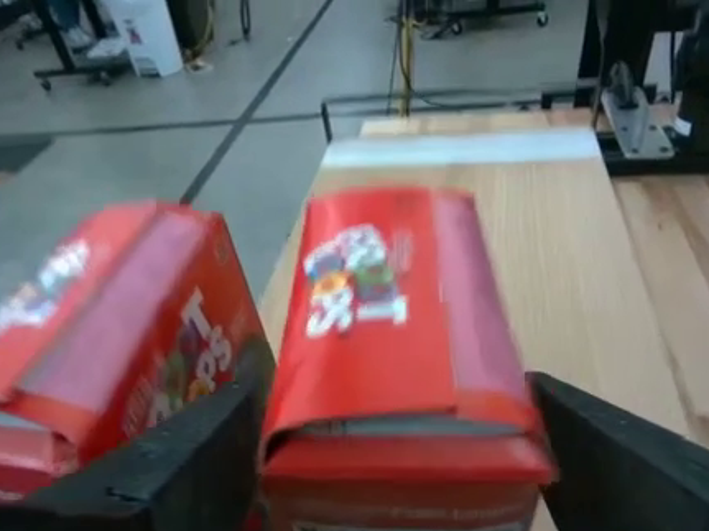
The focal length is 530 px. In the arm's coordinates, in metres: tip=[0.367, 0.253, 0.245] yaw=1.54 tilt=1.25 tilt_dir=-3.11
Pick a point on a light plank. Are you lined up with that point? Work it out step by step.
Light plank: pixel (588, 281)
Spot straight below the gripper: (394, 393)
Gap right in the image ≈ 0.096 m
Gap up in the image ≈ 0.141 m
Image right, in the arm's axes = (cos(yaw), sin(yaw)) = (cos(1.54), sin(1.54)) = (0.031, 1.000)
Image up, in the arm's axes = (-sin(yaw), cos(yaw)) = (-1.000, 0.031)
Move = gap right * image right + gap up * image up = 0.096 * (0.031, 1.000) + 0.141 * (-1.000, 0.031) = (-0.138, 0.100) m
New position = tip + move = (0.367, 0.253) + (-0.138, 0.100) = (0.229, 0.353) m
Distance to move = sqrt((-0.138)^2 + 0.100^2) = 0.170 m
Lined up (within 0.02 m)? 0.170 >= 0.02, so no
